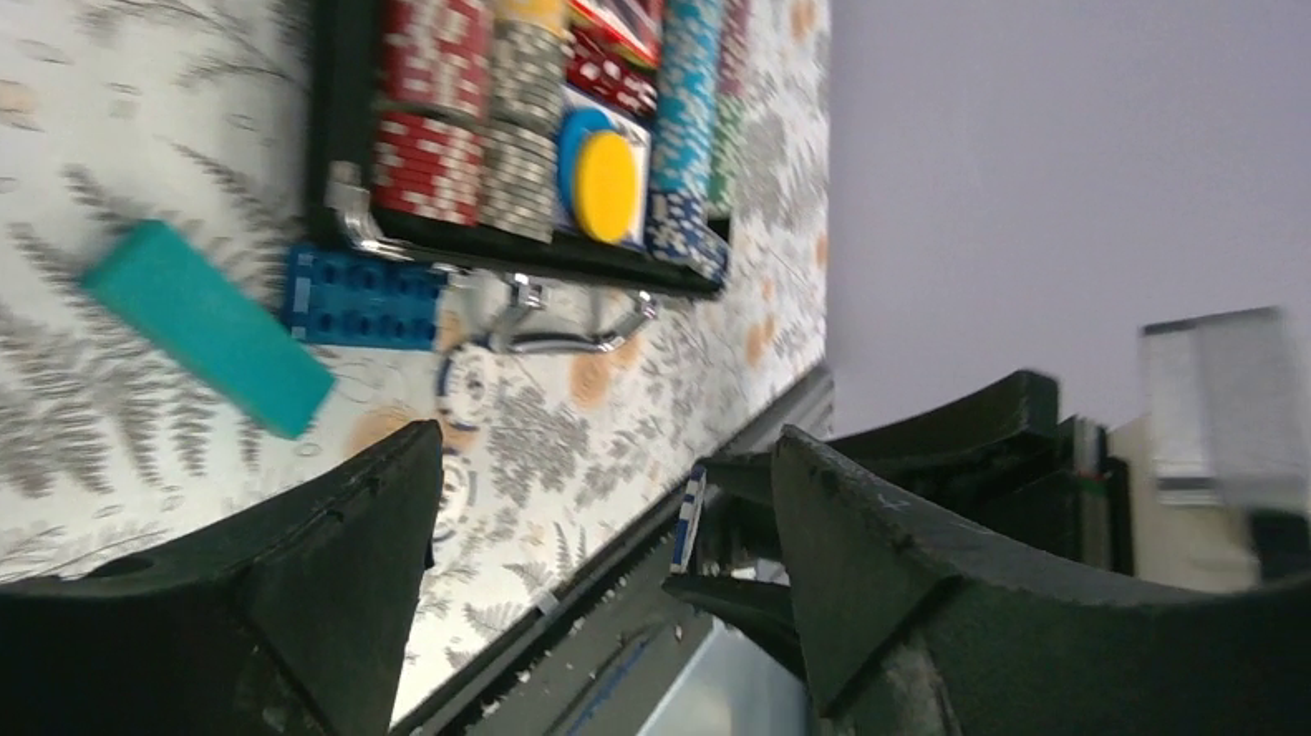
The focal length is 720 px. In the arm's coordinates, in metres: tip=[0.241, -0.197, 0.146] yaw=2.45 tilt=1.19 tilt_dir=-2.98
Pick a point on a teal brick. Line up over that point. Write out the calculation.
Teal brick: at (203, 325)
Spot straight below the gripper: (248, 385)
Gap right in the picture ≈ -0.013 m
Gap up in the picture ≈ 0.019 m
Picture right, in the arm's axes = (cos(yaw), sin(yaw)) = (cos(2.45), sin(2.45)) = (-0.770, 0.638)
Picture up, in the arm's axes = (-sin(yaw), cos(yaw)) = (-0.638, -0.770)
Move = gap right × picture right + gap up × picture up = -0.013 × (-0.770, 0.638) + 0.019 × (-0.638, -0.770) = (-0.002, -0.023) m
Target = tip + move = (0.241, -0.197) + (-0.002, -0.023) = (0.239, -0.220) m
Distance to move = √((-0.002)² + (-0.023)²) = 0.023 m
Lined up to begin with (within 0.02 m)? 0.023 ≥ 0.02, so no
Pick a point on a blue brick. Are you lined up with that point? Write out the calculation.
Blue brick: at (360, 297)
Spot straight below the gripper: (248, 385)
Gap right in the picture ≈ 0.044 m
Gap up in the picture ≈ 0.025 m
Picture right, in the arm's axes = (cos(yaw), sin(yaw)) = (cos(2.45), sin(2.45)) = (-0.770, 0.638)
Picture up, in the arm's axes = (-sin(yaw), cos(yaw)) = (-0.638, -0.770)
Move = gap right × picture right + gap up × picture up = 0.044 × (-0.770, 0.638) + 0.025 × (-0.638, -0.770) = (-0.050, 0.009) m
Target = tip + move = (0.241, -0.197) + (-0.050, 0.009) = (0.191, -0.188) m
Distance to move = √((-0.050)² + 0.009²) = 0.051 m
Lined up (within 0.02 m)? 0.051 ≥ 0.02, so no
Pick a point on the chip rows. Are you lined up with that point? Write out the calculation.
Chip rows: at (443, 83)
Spot straight below the gripper: (248, 385)
Gap right in the picture ≈ 0.046 m
Gap up in the picture ≈ 0.093 m
Picture right, in the arm's axes = (cos(yaw), sin(yaw)) = (cos(2.45), sin(2.45)) = (-0.770, 0.638)
Picture up, in the arm's axes = (-sin(yaw), cos(yaw)) = (-0.638, -0.770)
Move = gap right × picture right + gap up × picture up = 0.046 × (-0.770, 0.638) + 0.093 × (-0.638, -0.770) = (-0.095, -0.042) m
Target = tip + move = (0.241, -0.197) + (-0.095, -0.042) = (0.146, -0.239) m
Distance to move = √((-0.095)² + (-0.042)²) = 0.104 m
Lined up (within 0.02 m)? 0.104 ≥ 0.02, so no
